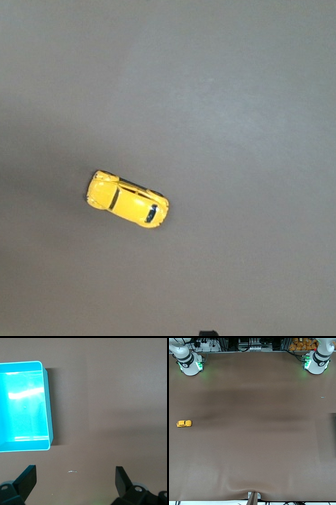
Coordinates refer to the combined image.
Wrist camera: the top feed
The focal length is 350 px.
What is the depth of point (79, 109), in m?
0.449
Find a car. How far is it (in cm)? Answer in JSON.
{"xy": [127, 199], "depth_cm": 42.3}
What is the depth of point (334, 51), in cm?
40.5
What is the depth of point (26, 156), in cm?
46.7
